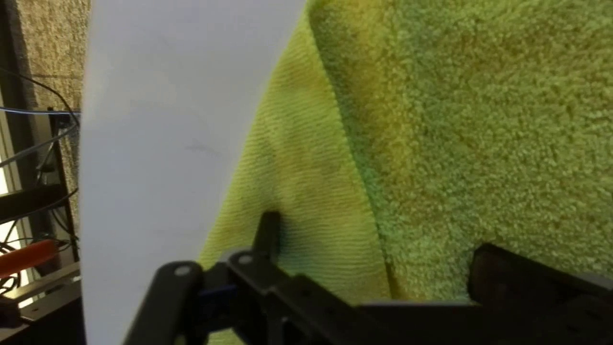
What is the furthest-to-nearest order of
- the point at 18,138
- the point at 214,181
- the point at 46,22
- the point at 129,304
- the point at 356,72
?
the point at 18,138, the point at 46,22, the point at 129,304, the point at 214,181, the point at 356,72

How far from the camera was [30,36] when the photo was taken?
1213 millimetres

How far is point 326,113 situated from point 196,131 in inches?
2.59

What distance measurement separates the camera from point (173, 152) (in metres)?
0.171

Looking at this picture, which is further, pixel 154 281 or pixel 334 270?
pixel 334 270

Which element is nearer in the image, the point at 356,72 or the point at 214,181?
the point at 356,72

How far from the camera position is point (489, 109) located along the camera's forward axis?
0.386 ft

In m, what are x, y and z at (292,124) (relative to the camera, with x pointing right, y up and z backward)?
(-0.006, 0.020, -0.139)

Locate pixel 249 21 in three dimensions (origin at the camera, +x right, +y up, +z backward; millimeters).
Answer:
(-24, 62, -143)

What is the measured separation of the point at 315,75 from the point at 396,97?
32mm

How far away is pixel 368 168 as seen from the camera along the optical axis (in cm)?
13.6

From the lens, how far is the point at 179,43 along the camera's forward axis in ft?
0.513

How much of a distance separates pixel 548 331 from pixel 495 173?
2.24 inches

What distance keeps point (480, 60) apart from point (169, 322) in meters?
0.121

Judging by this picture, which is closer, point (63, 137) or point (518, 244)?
point (518, 244)

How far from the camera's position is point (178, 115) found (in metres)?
0.165

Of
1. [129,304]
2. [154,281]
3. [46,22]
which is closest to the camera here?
[154,281]

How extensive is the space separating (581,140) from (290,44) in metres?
0.103

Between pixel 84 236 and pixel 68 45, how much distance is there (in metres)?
1.247

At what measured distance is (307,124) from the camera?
0.451ft

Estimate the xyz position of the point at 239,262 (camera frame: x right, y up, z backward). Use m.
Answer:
(-0.022, -0.028, -0.112)

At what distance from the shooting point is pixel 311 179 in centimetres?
14.1

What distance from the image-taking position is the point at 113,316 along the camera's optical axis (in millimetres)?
214
